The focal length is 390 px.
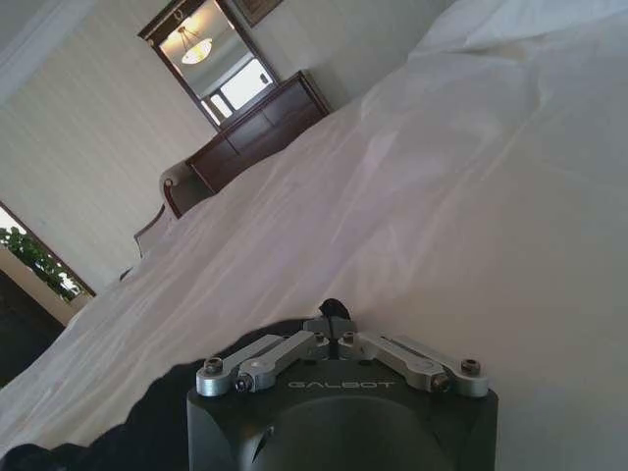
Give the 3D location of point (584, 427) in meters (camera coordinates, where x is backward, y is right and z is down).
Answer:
(-0.113, 0.081, 0.056)

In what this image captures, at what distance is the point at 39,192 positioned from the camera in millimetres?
3830

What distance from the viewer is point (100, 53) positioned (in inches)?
127.89

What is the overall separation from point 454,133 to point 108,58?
12.247 feet

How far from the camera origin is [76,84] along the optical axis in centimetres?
337.1

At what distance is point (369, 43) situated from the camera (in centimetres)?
306.5

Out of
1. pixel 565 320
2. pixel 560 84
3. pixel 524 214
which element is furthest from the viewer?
pixel 560 84

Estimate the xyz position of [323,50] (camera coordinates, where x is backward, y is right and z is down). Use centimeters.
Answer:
(-311.3, 11.5, -153.6)

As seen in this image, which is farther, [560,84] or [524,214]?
[560,84]

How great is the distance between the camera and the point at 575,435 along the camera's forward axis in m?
0.11

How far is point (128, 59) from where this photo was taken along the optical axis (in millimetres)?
3254

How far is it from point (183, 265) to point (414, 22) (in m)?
3.06

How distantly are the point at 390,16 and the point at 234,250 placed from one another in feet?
10.13

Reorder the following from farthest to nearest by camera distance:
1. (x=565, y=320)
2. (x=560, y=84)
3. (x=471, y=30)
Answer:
(x=471, y=30) > (x=560, y=84) > (x=565, y=320)

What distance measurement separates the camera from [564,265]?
15.5cm

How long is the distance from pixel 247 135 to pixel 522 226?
2.95 m

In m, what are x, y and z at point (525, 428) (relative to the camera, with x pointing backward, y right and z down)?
(-0.123, 0.070, 0.061)

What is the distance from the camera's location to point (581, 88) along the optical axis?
28.4cm

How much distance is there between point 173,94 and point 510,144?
3.57 m

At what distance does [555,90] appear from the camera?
31.9 centimetres

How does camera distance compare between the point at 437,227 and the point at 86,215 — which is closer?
the point at 437,227

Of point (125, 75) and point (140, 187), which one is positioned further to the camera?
point (140, 187)

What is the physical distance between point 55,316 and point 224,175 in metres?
3.19
